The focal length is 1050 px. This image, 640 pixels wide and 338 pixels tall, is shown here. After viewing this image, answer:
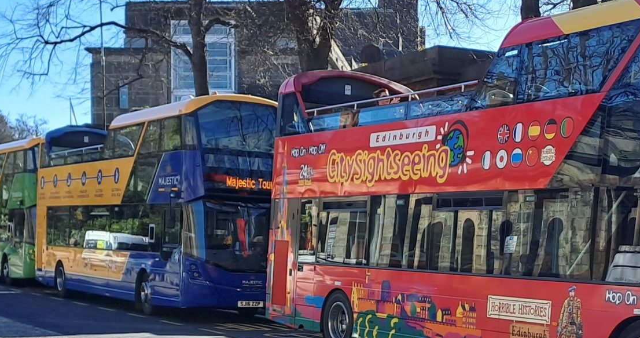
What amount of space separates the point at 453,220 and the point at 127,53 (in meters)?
43.6

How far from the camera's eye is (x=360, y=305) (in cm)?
1508

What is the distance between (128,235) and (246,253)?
382 cm

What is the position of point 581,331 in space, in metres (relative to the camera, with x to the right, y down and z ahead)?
(2.76, 1.72, 10.92)

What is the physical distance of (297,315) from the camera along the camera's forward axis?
17043 mm

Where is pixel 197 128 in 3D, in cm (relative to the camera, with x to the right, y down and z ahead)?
(-231, -77, 2027)

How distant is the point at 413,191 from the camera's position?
14.0m

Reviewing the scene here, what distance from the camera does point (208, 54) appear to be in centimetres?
5024

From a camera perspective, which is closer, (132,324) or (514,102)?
(514,102)

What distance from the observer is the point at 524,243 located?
1196 centimetres

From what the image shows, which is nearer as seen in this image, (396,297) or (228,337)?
(396,297)

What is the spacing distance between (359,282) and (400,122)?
7.96 ft

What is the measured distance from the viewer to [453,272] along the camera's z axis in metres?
13.2

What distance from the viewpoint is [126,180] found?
2332 cm

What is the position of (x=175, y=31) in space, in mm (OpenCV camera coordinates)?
(-4963, -4795, 36918)

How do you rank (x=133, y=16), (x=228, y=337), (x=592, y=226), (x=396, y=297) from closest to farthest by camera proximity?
(x=592, y=226)
(x=396, y=297)
(x=228, y=337)
(x=133, y=16)

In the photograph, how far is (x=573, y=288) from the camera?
436 inches

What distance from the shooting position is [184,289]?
20.2 metres

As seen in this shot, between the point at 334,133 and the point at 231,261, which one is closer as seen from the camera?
the point at 334,133

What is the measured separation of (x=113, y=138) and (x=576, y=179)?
15.3 m

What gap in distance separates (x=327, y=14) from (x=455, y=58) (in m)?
3.39

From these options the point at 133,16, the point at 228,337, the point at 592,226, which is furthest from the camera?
the point at 133,16

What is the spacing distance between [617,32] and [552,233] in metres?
2.35
